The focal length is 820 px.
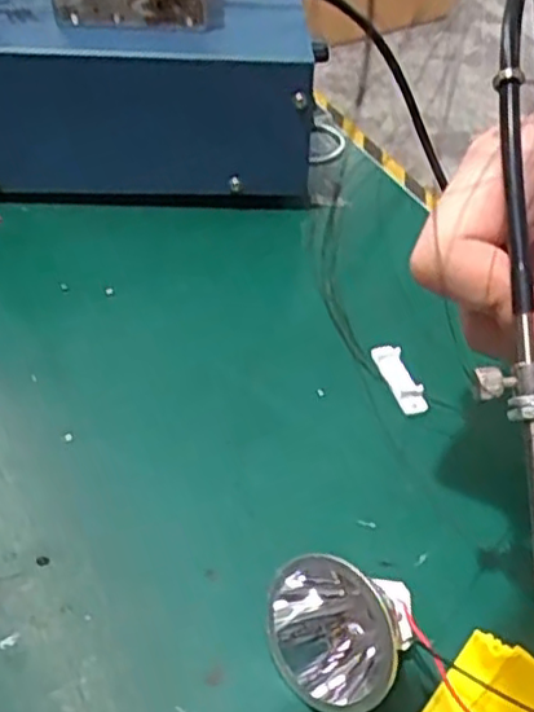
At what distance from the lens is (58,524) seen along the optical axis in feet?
0.866

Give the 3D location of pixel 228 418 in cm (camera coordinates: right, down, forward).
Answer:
(-1.4, 2.3, 30.4)

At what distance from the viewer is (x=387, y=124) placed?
2.173 metres

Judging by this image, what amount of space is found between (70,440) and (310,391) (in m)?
0.090

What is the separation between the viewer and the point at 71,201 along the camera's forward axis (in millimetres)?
395

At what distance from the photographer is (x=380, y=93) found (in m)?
2.132

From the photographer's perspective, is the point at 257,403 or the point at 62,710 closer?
the point at 62,710

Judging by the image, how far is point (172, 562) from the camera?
25.7 cm

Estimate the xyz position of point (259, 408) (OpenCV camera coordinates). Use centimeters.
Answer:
(-0.3, 2.0, 30.9)

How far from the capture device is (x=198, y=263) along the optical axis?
1.243 feet

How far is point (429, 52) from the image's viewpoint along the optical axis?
2.576 meters

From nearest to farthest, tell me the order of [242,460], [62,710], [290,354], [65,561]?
[62,710]
[65,561]
[242,460]
[290,354]

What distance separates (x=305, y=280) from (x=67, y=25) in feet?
0.468

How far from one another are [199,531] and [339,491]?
5.0 cm

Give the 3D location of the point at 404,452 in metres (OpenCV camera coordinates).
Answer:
(0.050, 0.035, 0.294)

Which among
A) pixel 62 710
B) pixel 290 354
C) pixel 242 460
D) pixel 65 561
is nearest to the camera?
pixel 62 710

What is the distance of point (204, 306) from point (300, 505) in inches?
4.43

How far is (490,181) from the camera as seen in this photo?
205 millimetres

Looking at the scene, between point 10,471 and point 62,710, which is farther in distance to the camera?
point 10,471

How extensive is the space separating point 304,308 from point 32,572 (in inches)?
6.35

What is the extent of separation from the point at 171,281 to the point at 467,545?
17.5 centimetres

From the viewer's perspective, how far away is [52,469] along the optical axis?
0.924 feet

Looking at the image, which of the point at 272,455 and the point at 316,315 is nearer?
the point at 272,455
